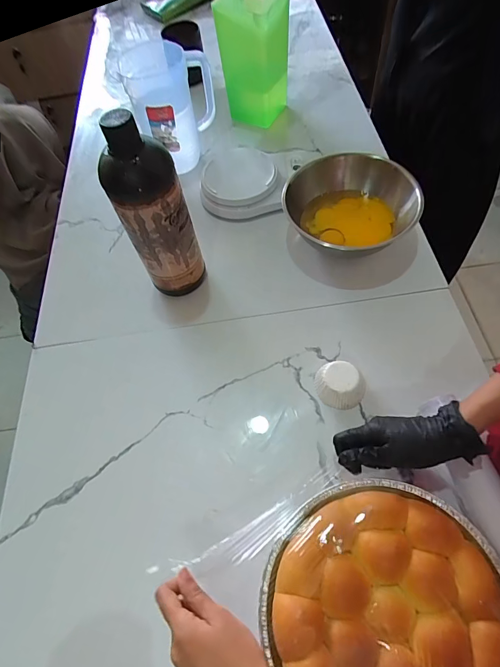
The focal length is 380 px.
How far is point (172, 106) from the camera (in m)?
0.590
